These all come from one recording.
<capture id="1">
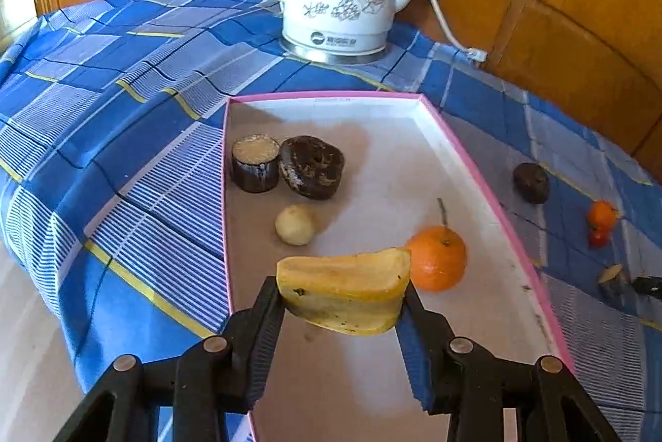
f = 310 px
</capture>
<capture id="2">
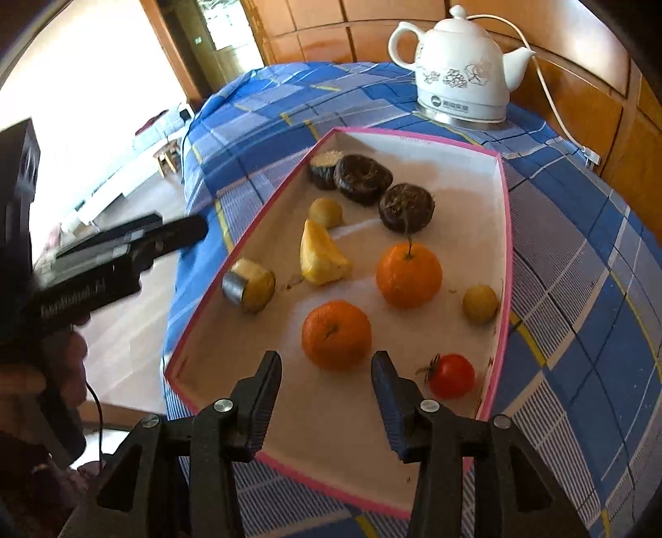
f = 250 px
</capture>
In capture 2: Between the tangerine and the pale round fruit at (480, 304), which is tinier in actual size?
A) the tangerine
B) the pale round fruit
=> B) the pale round fruit
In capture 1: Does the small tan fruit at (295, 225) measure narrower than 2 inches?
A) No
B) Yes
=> B) Yes
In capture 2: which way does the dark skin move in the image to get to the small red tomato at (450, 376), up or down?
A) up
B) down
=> B) down
